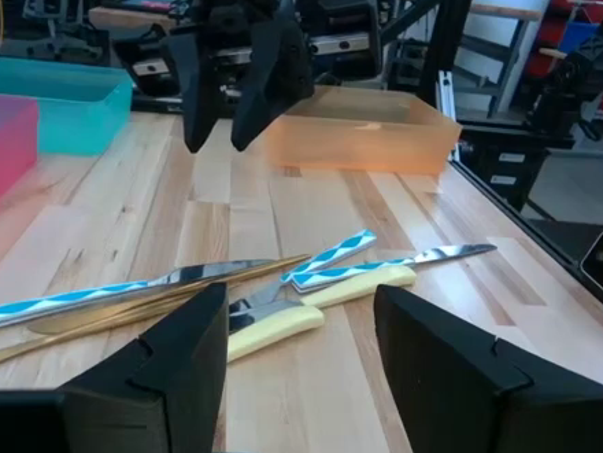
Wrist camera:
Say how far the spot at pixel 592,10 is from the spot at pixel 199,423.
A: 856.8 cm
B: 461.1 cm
B: 461.1 cm
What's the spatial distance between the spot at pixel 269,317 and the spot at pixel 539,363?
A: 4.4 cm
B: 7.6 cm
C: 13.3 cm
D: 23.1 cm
D: 23.1 cm
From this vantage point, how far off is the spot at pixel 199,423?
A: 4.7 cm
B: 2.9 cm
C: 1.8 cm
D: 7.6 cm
D: 7.6 cm
